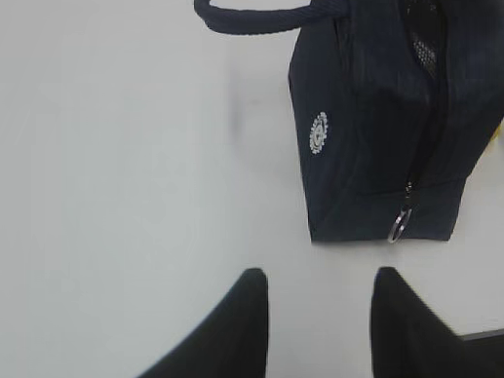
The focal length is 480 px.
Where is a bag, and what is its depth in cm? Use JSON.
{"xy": [405, 69], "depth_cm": 29.2}
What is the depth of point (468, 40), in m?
0.31
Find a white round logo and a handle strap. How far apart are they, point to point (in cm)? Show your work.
White round logo: at (318, 133), depth ≈ 39.3 cm
Handle strap: at (223, 20), depth ≈ 32.6 cm
Offset in the image plane ≈ 9.6 cm
Depth offset = 39.3 − 32.6 = 6.7 cm
Straight-line distance = √(offset in the image plane² + depth offset²) = √(9.6² + 6.7²) = 11.7 cm
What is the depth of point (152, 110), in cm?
48.9
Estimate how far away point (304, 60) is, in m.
0.44
